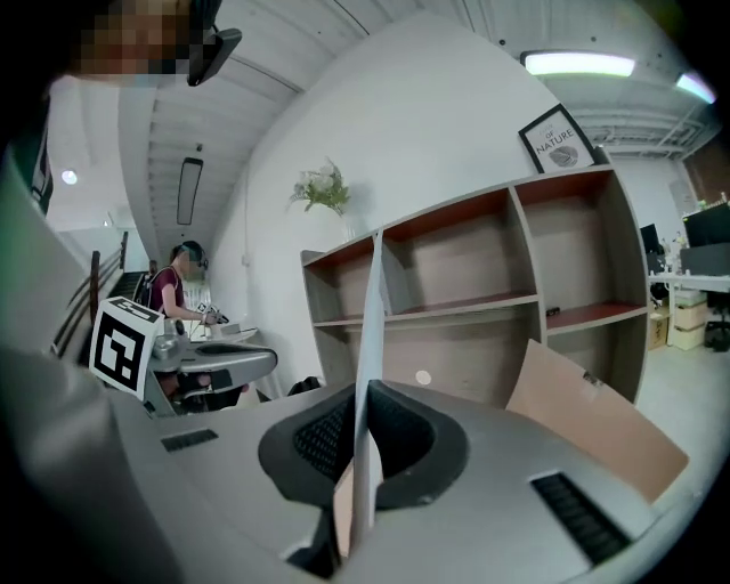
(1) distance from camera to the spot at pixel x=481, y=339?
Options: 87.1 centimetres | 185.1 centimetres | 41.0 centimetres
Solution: 41.0 centimetres
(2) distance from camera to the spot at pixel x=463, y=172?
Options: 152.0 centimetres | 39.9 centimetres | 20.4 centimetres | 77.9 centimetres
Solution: 39.9 centimetres
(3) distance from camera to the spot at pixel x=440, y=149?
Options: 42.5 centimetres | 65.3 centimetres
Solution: 42.5 centimetres
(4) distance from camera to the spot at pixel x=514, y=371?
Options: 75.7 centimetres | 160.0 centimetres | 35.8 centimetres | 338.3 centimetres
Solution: 35.8 centimetres
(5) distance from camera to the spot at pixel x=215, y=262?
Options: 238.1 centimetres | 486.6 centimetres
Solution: 238.1 centimetres
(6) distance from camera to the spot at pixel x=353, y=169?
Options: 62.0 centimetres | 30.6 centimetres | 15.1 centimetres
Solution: 62.0 centimetres
